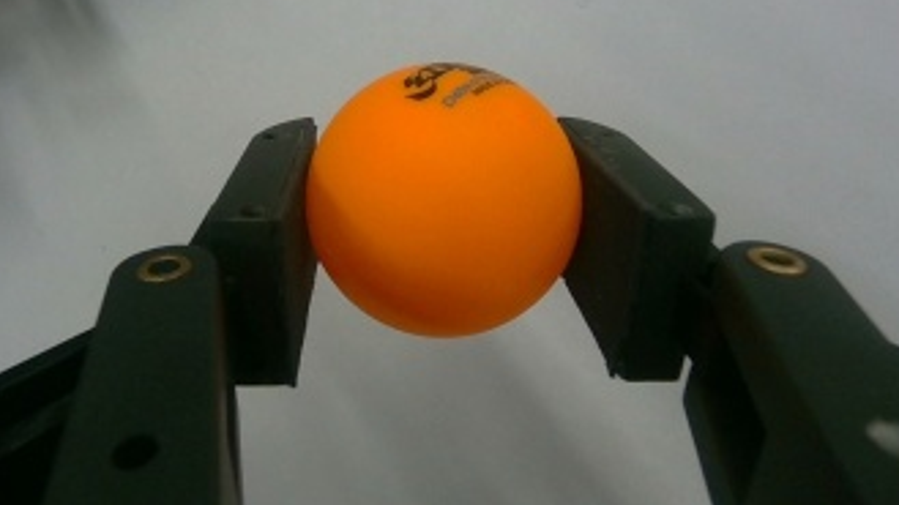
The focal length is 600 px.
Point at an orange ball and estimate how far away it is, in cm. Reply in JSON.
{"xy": [444, 192], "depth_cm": 8.0}
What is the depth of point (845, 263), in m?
0.145
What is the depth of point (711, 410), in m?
0.071
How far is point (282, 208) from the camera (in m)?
0.078
